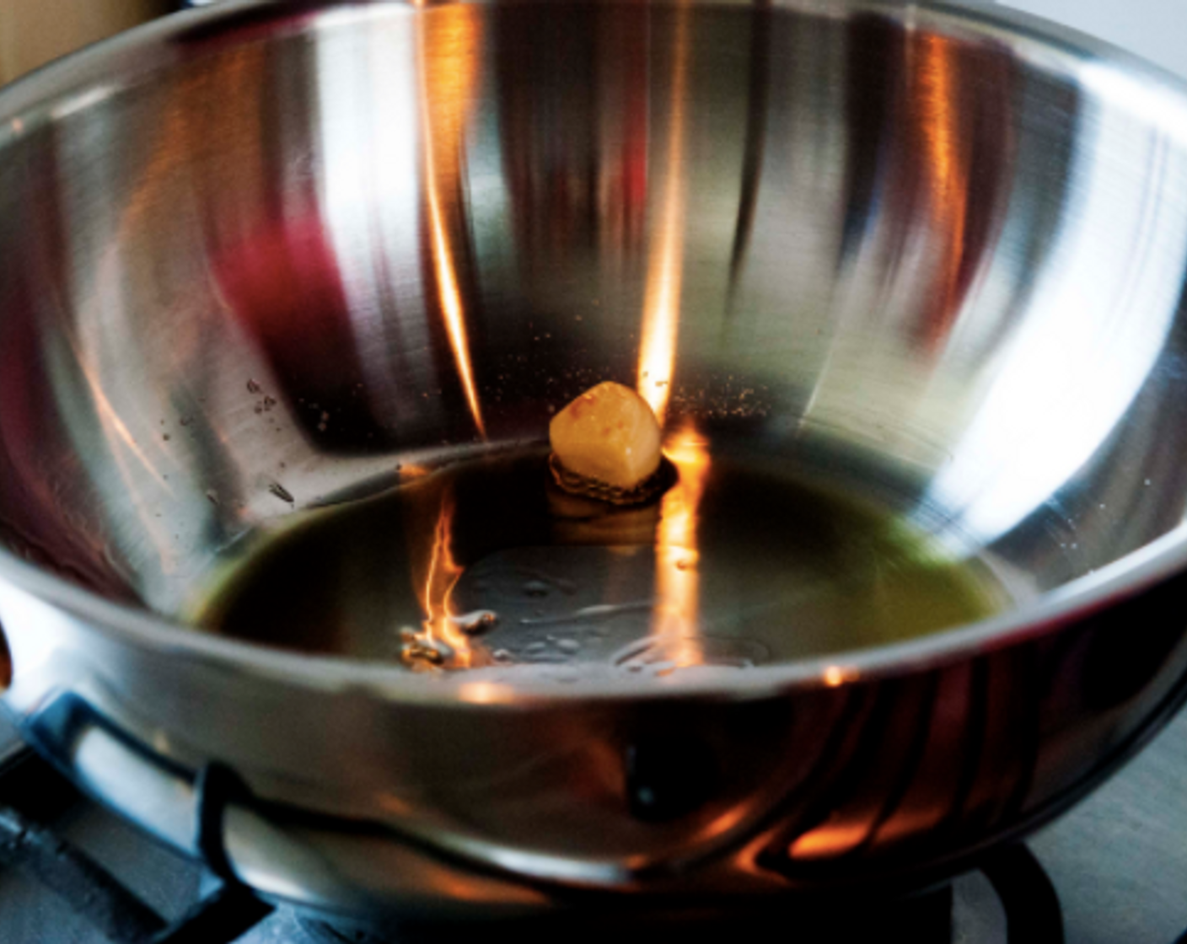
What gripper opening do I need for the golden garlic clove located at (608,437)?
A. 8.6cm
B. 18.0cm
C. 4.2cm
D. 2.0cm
D

